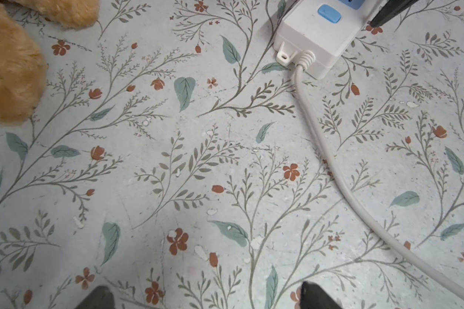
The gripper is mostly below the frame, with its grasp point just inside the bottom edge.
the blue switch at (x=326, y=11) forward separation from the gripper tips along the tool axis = 0.19 m
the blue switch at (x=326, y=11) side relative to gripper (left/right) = right
